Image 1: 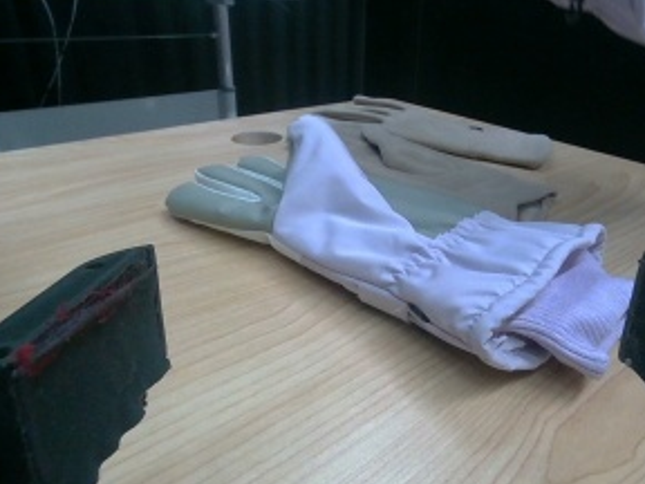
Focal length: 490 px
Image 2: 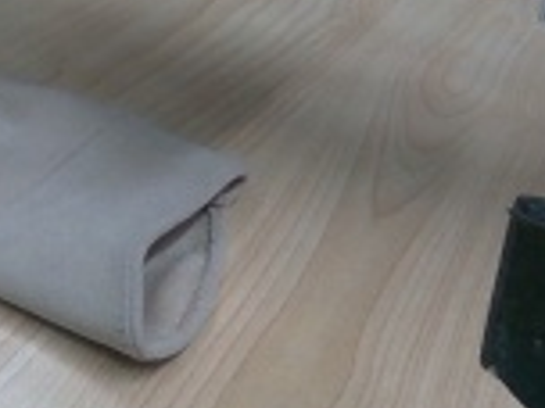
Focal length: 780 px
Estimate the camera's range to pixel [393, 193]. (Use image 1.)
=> The camera is 0.324 metres from pixel [393, 193].
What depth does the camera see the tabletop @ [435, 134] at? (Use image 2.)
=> Looks like 0.297 metres.
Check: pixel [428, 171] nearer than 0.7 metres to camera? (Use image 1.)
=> Yes.
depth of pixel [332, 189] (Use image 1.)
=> I'd estimate 0.252 metres.
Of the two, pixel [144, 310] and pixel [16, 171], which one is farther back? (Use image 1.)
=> Pixel [16, 171] is deeper.
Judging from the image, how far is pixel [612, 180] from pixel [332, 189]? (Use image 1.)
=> ~0.274 metres
